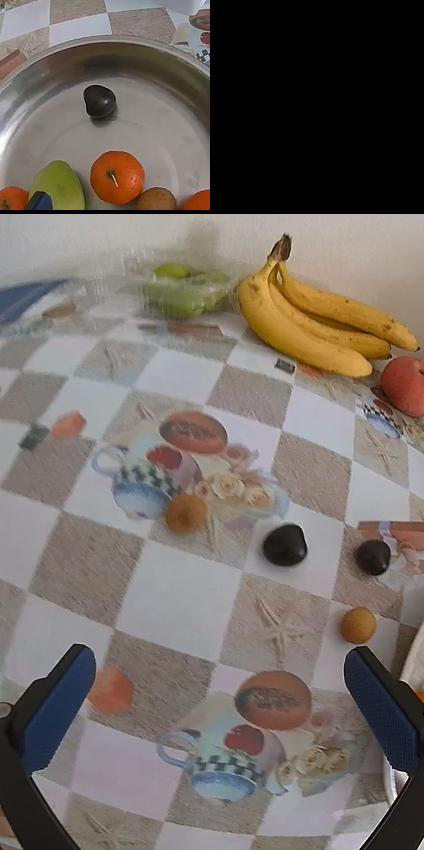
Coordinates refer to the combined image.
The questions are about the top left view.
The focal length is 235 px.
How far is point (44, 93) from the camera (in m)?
0.196
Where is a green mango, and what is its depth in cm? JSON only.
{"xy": [62, 201], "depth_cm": 14.0}
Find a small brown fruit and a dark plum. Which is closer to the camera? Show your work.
Small brown fruit: pixel (156, 206), depth ≈ 14.8 cm
Dark plum: pixel (99, 101), depth ≈ 18.0 cm
Compare the depths: 14.8 < 18.0
Answer: small brown fruit
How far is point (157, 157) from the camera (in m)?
0.182
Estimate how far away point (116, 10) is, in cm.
24.0
